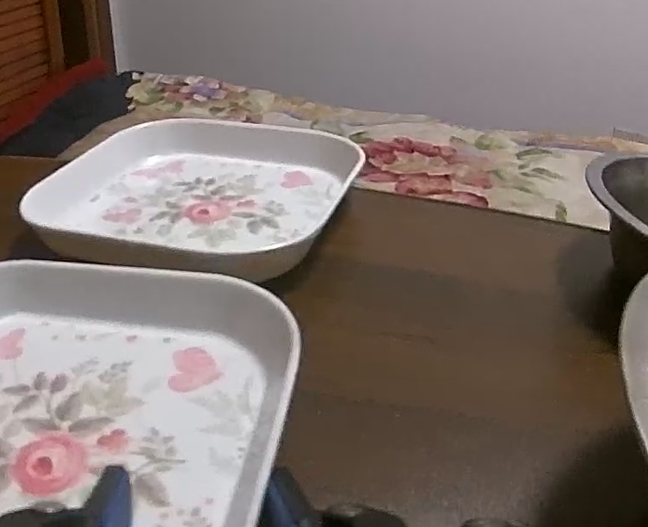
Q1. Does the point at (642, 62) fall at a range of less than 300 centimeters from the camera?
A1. Yes

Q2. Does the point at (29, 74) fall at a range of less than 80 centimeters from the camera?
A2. No

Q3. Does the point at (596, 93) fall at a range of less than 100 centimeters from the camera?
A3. No

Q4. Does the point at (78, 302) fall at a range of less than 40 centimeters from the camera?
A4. Yes

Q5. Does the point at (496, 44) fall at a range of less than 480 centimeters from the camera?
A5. Yes

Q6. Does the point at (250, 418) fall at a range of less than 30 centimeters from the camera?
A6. Yes

